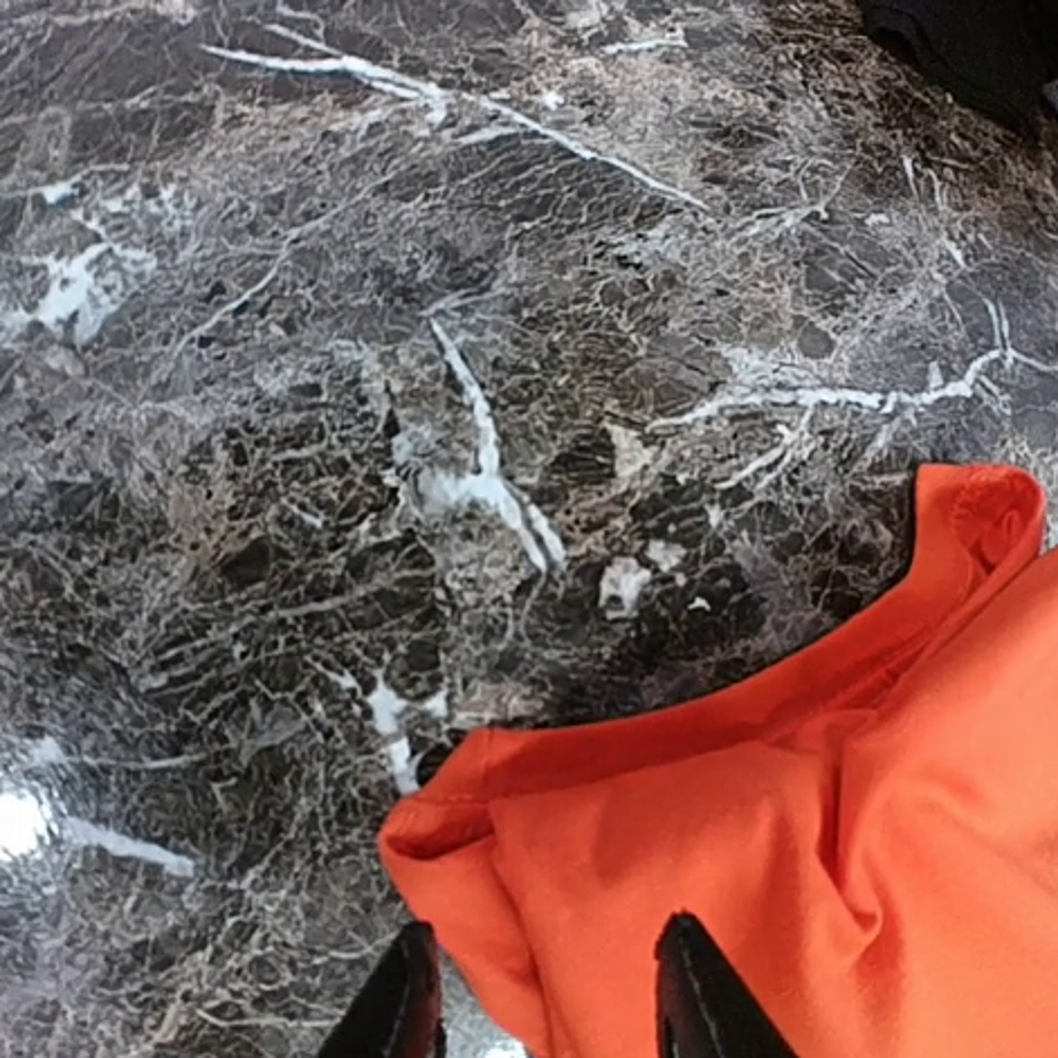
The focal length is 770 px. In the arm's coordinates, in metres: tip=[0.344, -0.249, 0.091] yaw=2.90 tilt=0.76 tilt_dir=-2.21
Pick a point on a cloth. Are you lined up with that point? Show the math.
Cloth: pixel (899, 825)
Where the gripper would land if lowered vertically: (451, 882)
Error right in the picture ≈ 0.085 m
Error up in the picture ≈ 0.007 m
Picture right, in the arm's axes = (cos(yaw), sin(yaw)) = (cos(2.90), sin(2.90)) = (-0.971, 0.239)
Picture up, in the arm's axes = (-sin(yaw), cos(yaw)) = (-0.239, -0.971)
Move = error right × picture right + error up × picture up = 0.085 × (-0.971, 0.239) + 0.007 × (-0.239, -0.971) = (-0.084, 0.014) m
Target = tip + move = (0.344, -0.249) + (-0.084, 0.014) = (0.260, -0.235) m
Length of the move = √((-0.084)² + 0.014²) = 0.085 m
Lined up (within 0.02 m)? 0.085 ≥ 0.02, so no
